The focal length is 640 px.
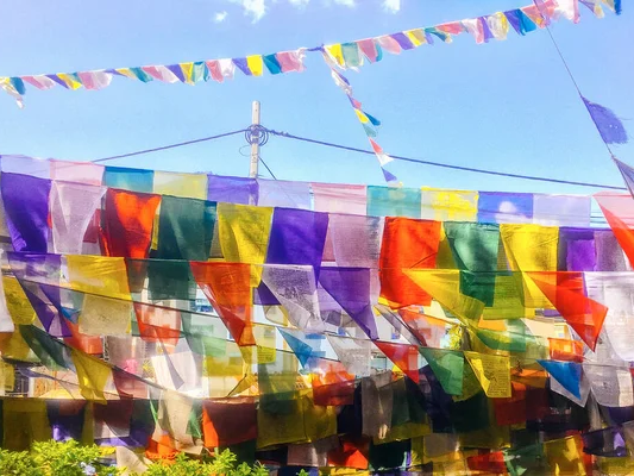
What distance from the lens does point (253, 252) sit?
4.82 m

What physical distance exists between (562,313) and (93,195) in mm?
3590

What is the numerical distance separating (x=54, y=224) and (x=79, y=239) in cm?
21

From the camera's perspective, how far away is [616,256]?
16.6 ft

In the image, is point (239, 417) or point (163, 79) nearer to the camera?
point (239, 417)

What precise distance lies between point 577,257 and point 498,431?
168cm

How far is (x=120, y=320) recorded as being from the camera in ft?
14.8

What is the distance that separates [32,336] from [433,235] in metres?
3.13

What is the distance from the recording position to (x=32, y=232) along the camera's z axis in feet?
15.0

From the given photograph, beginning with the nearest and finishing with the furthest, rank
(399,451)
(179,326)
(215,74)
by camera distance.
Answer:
(179,326) < (399,451) < (215,74)

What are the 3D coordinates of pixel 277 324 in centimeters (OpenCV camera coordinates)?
(-31, 68, 505)

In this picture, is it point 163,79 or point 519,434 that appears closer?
point 519,434

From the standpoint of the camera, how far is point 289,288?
4669 millimetres

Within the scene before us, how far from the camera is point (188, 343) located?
4788 millimetres

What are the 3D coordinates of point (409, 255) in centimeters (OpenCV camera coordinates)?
(73, 14, 503)

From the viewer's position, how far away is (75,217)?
4586 millimetres

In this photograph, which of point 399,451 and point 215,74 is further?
point 215,74

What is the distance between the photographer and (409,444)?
5.58 metres

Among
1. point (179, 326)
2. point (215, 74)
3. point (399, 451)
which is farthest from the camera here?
point (215, 74)

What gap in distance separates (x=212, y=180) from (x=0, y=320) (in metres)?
1.92

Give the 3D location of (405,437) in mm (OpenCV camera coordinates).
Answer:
(752, 1701, 5425)

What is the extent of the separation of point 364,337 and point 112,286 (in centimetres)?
205

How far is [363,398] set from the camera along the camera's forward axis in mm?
5361
